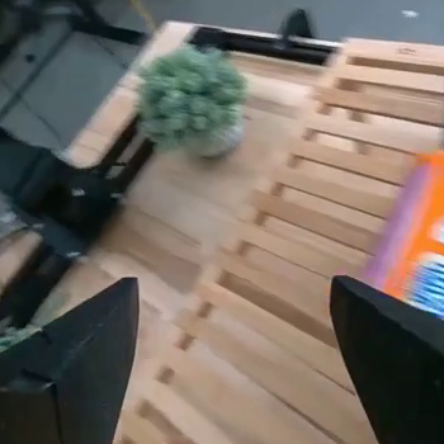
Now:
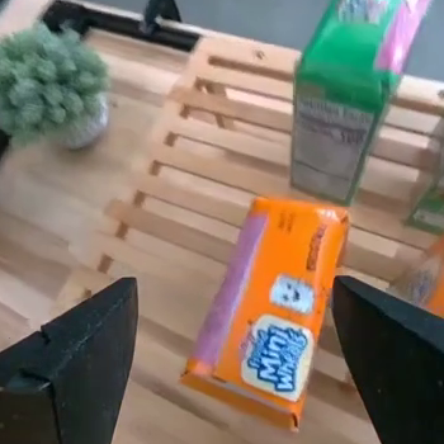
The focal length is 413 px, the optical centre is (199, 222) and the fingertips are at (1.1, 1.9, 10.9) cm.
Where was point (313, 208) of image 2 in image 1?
out of view
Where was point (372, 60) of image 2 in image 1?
out of view
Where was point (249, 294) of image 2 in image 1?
[411, 235]
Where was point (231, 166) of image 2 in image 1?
[375, 159]
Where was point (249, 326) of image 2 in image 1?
[411, 262]
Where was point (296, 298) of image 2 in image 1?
out of view
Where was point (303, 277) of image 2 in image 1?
out of view
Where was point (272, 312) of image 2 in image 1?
[436, 250]
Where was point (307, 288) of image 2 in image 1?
out of view
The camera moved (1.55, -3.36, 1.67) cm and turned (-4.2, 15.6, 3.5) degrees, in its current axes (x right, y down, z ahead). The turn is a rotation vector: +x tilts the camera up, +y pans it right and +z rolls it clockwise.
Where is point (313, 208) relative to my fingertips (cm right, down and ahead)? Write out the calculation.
Match in image 1: out of view, so can't triangulate
Depth ≈ 14.2 cm
Right of the camera = (x − centre x) × depth / focal length = (313 − 199) × 14.2 / 413 = 3.9 cm
Down from the camera = (y − centre y) × depth / focal length = (208 − 222) × 14.2 / 413 = -0.5 cm
From the fingertips = (right, down, depth) − fingertips = (3.9, -0.5, 14.2) − (1.1, 1.9, 10.9) = (2.8, -2.4, 3.3) cm
Between the fingers? no
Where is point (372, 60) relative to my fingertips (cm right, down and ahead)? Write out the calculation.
Match in image 1: out of view, so can't triangulate
Depth ≈ 16.3 cm
Right of the camera = (x − centre x) × depth / focal length = (372 − 199) × 16.3 / 413 = 6.8 cm
Down from the camera = (y − centre y) × depth / focal length = (60 − 222) × 16.3 / 413 = -6.4 cm
From the fingertips = (right, down, depth) − fingertips = (6.8, -6.4, 16.3) − (1.1, 1.9, 10.9) = (5.7, -8.3, 5.4) cm
Between the fingers? no
